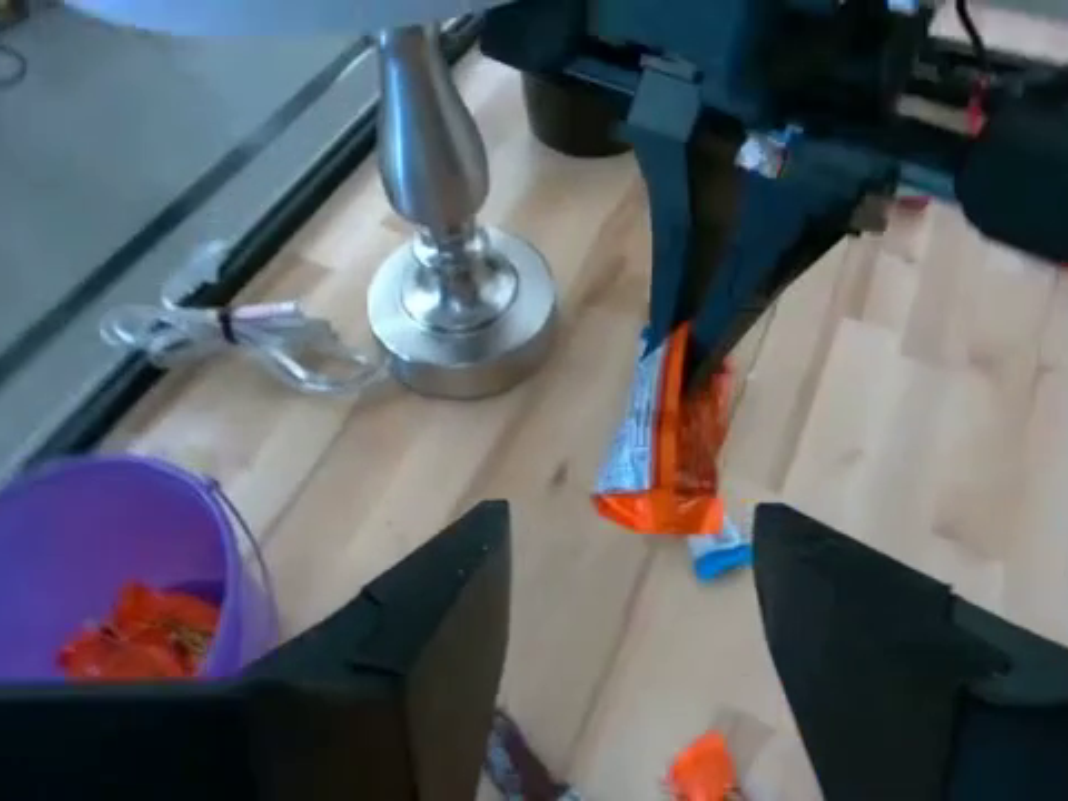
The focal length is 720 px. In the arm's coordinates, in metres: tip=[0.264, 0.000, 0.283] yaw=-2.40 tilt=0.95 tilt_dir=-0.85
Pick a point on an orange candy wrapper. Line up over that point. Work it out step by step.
Orange candy wrapper: at (655, 490)
Spot straight below the gripper: (580, 786)
Error right in the image ≈ 0.016 m
Error up in the image ≈ 0.048 m
Image right, in the arm's axes = (cos(yaw), sin(yaw)) = (cos(-2.40), sin(-2.40)) = (-0.737, -0.675)
Image up, in the arm's axes = (-sin(yaw), cos(yaw)) = (0.675, -0.737)
Move = error right × image right + error up × image up = 0.016 × (-0.737, -0.675) + 0.048 × (0.675, -0.737) = (0.021, -0.046) m
New position = tip + move = (0.264, 0.000) + (0.021, -0.046) = (0.285, -0.046) m
Length of the move = √(0.021² + (-0.046)²) = 0.051 m
Already lined up (within 0.02 m)? 0.051 ≥ 0.02, so no
